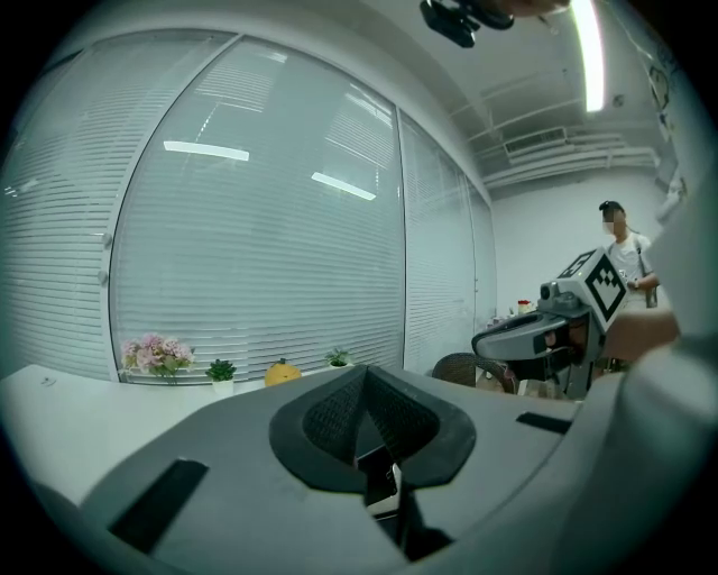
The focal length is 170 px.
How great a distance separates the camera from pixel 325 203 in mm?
562

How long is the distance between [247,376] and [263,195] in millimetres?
538

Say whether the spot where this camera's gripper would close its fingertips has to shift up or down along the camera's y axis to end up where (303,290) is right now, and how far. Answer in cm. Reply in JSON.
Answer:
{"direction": "up", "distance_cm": 4.2}

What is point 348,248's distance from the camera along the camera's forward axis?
613mm

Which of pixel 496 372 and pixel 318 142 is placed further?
pixel 496 372

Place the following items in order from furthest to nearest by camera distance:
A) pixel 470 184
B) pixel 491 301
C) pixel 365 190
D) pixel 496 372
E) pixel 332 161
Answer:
pixel 491 301, pixel 470 184, pixel 496 372, pixel 365 190, pixel 332 161

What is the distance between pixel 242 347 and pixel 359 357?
41.0cm

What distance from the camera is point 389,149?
776 mm

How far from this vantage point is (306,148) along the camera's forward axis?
0.51 meters

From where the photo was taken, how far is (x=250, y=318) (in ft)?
1.38

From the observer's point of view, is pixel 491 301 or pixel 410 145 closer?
pixel 410 145

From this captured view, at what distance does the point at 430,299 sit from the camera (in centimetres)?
92.1

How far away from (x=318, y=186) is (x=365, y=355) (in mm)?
661

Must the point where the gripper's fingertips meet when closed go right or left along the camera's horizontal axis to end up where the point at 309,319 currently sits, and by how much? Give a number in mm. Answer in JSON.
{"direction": "left", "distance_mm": 174}

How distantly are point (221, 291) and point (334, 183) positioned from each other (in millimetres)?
529

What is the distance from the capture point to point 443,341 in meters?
1.02

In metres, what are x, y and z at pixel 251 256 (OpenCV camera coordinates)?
(-0.308, -0.085, 0.426)

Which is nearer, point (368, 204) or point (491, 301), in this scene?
point (368, 204)

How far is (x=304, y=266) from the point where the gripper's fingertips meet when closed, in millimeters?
463

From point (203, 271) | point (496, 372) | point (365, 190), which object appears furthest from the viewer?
point (496, 372)

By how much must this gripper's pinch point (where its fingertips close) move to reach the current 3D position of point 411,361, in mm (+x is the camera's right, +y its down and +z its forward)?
(250, 331, 703)

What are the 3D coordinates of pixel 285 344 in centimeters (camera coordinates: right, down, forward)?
(-23.0, 17.5, 47.4)

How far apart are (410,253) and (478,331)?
4.275 feet

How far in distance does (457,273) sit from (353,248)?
2.981ft

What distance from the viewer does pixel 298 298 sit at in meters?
0.51

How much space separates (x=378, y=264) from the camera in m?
0.70

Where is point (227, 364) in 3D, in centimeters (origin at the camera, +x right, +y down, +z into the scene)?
(-33.4, 19.4, 33.5)
